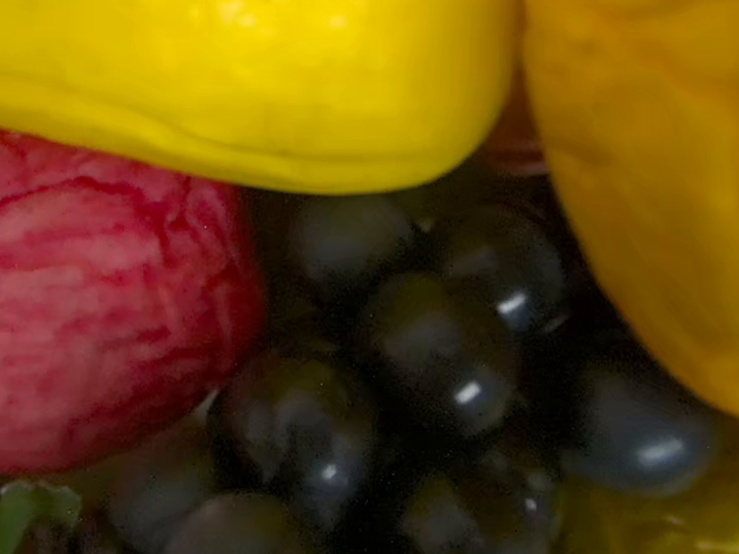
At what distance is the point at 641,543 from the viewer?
4.83 inches

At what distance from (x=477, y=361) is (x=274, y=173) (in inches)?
1.14

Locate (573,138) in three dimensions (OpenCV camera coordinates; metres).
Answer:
(0.017, -0.012, 0.070)

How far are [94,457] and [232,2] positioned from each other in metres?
0.065

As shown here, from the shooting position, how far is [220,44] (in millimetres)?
61

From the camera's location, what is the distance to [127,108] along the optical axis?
0.210 ft

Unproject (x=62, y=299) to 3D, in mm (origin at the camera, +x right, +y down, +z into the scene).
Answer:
(-41, 4, 89)

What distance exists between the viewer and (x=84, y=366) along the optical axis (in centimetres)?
9.0

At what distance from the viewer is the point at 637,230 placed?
0.231 feet

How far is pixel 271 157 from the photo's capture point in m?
0.072

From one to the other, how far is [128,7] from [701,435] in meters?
0.080

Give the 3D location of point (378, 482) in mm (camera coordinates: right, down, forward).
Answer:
(0, 21, 84)

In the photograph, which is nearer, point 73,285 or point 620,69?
point 620,69

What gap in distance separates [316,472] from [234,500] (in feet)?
0.033

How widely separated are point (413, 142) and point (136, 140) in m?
0.029

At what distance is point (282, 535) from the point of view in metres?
0.071

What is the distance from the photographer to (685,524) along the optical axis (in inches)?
4.74

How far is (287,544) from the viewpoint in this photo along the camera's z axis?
70 millimetres

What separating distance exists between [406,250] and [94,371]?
44 mm
